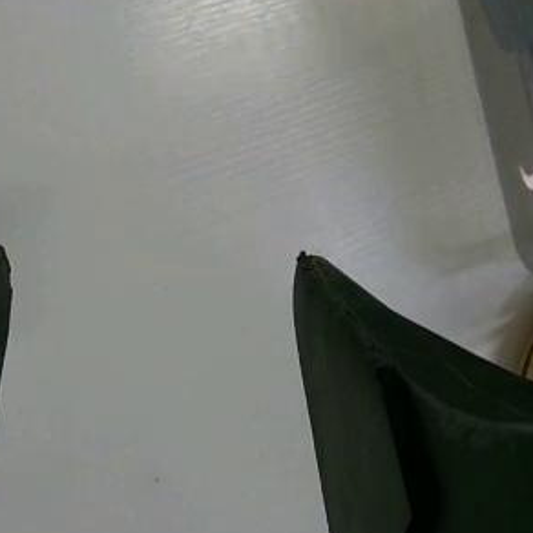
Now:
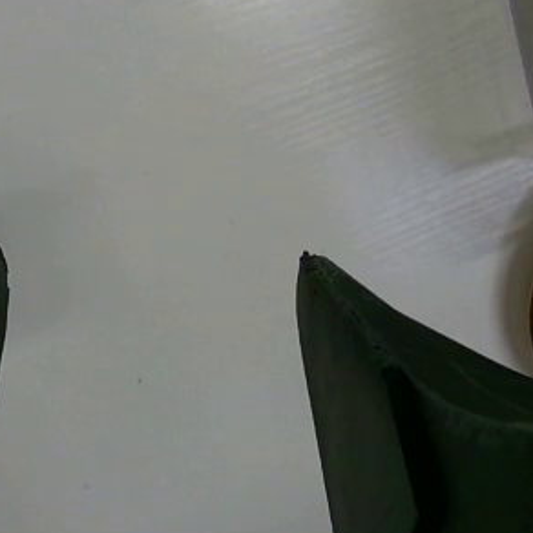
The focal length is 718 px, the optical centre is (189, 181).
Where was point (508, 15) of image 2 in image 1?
[485, 138]
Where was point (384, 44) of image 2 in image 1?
[377, 167]
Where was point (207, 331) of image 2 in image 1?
[220, 432]
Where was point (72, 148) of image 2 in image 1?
[97, 268]
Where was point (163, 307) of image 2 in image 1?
[180, 411]
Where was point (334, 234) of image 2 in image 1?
hidden
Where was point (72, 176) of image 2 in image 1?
[96, 293]
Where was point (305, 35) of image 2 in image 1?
[308, 160]
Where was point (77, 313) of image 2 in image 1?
[99, 420]
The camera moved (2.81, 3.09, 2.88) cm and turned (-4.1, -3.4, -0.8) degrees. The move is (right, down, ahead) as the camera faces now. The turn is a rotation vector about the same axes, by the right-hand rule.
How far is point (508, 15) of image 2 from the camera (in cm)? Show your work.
Match in image 1: (485, 138)
Lens distortion: small
With the camera's turn undone = (485, 138) rotated by (4.1, 3.4, 0.8) degrees = (539, 89)
Shift in y = 89 − 15 = 74 px
Pixels from centre = 89 − 181 = -92 px
Depth = (focal length × move down − pixels from centre × move ahead) ÷ shift = (718 × 3.09 − (-92) × 2.88) ÷ 74 = (2218.62 − (-264.96)) ÷ 74 = 2483.58 ÷ 74 = 33.6 cm
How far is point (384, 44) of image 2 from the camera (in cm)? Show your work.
Match in image 1: (377, 167)
Lens distortion: small
With the camera's turn undone = (377, 167) rotated by (4.1, 3.4, 0.8) degrees = (425, 118)
Shift in y = 118 − 44 = 74 px
Pixels from centre = 118 − 181 = -63 px
Depth = (focal length × move down − pixels from centre × move ahead) ÷ shift = (718 × 3.09 − (-63) × 2.88) ÷ 74 = (2218.62 − (-181.44)) ÷ 74 = 2400.06 ÷ 74 = 32.4 cm
